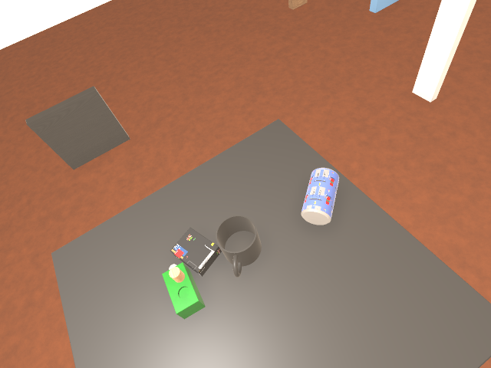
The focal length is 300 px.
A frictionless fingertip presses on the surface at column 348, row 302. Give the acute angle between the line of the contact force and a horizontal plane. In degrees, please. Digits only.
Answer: 90
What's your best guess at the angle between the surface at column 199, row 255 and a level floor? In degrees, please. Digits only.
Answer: 0
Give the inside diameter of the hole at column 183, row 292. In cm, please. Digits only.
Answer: 2.5
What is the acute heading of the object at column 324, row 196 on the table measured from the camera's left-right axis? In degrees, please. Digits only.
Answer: 71
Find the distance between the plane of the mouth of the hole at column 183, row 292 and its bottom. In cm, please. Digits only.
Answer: 0.5
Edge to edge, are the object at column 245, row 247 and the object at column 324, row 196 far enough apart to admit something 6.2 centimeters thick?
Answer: yes
